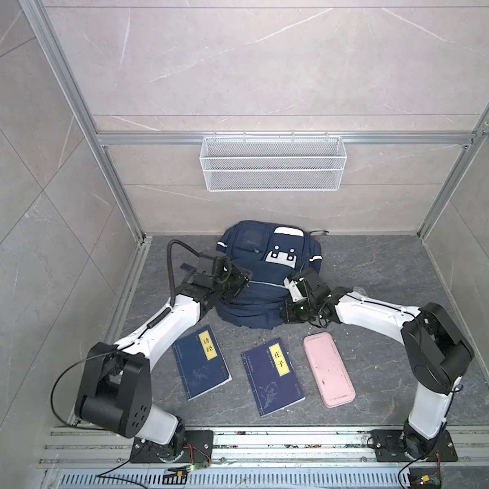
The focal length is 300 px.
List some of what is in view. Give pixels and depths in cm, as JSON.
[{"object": "white wire mesh basket", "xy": [229, 163], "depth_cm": 91.5}, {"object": "aluminium front rail", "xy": [210, 454], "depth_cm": 73.8}]
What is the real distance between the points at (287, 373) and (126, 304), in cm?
61.1
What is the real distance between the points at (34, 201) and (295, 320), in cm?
71.8
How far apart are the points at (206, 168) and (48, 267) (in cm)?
49.9
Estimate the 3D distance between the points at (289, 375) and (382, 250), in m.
0.64
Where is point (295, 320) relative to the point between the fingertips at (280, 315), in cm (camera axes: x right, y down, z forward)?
3.7, -0.2, -9.9
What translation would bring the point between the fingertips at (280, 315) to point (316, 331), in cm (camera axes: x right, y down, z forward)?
11.6, 5.8, 2.9
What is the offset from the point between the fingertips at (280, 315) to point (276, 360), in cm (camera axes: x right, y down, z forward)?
-1.7, 12.5, -5.1
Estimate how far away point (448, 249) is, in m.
1.12
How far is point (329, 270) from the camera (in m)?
1.12
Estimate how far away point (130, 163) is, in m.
1.02
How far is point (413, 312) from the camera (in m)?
0.54
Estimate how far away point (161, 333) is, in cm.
51.2
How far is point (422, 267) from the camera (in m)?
1.14
